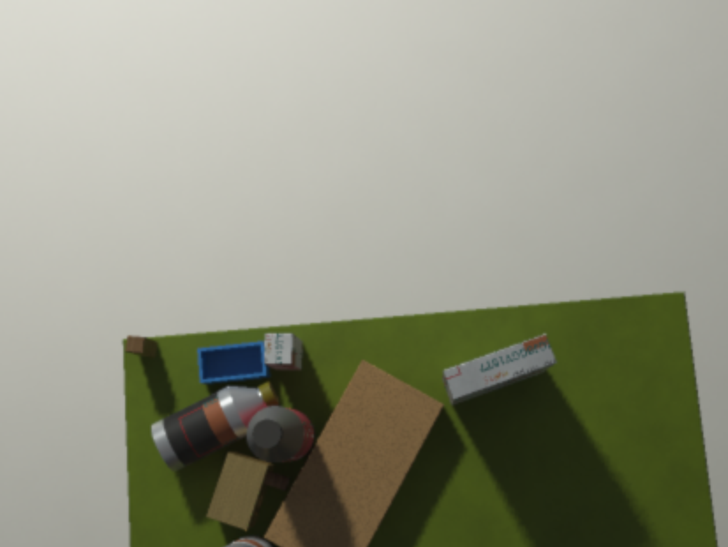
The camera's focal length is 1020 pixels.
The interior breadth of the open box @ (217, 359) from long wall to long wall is 3 cm.
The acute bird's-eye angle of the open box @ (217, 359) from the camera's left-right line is 6°.
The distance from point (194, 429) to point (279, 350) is 14 cm.
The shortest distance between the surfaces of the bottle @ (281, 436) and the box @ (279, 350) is 5 cm.
